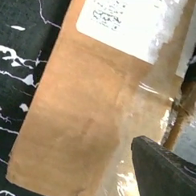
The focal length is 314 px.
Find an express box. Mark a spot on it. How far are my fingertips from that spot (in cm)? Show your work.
Where the fingertips would meet: pixel (54, 144), depth ~ 14.9 cm
Express box: pixel (122, 76), depth ~ 16.1 cm
Forward = object depth - fingertip depth = 16.1 - 14.9 = 1.2 cm
Right of the fingertips ~ 3.5 cm
Down from the fingertips ~ -3.3 cm
Distance = sqrt(forward**2 + right**2 + down**2) = sqrt(1.2**2 + 3.5**2 + (-3.3)**2) = 5.0 cm
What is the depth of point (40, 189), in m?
0.159
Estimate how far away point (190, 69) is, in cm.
17.2
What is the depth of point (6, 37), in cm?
23.4
